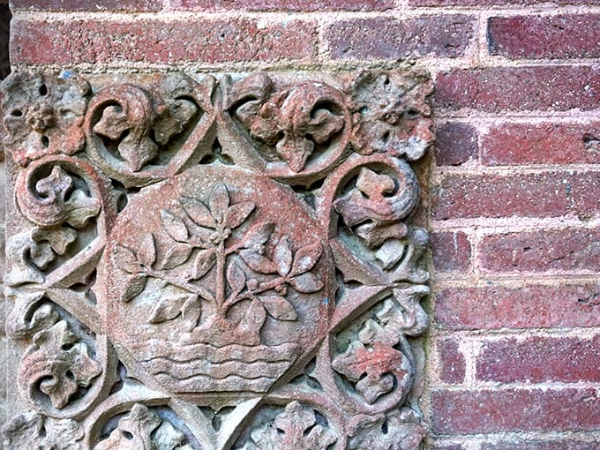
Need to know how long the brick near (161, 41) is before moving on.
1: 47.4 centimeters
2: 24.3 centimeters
2
